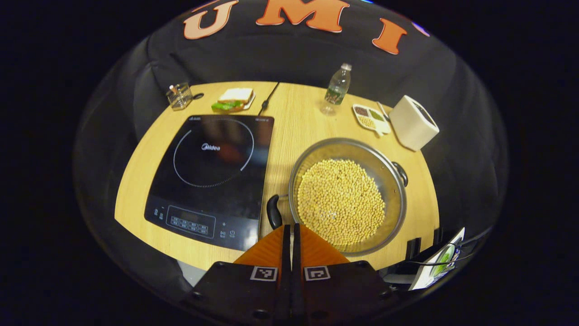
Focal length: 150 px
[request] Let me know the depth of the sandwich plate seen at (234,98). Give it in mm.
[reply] I'd estimate 398 millimeters.
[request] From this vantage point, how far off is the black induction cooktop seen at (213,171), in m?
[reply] Its depth is about 0.252 meters.
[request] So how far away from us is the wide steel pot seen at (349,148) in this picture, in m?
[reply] It's roughly 0.281 meters from the lens.
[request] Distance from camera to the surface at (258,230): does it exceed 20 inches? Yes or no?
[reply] no
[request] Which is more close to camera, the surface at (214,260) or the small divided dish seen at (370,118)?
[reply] Looks like the surface at (214,260).
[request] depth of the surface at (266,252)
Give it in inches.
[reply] 3.5 inches.
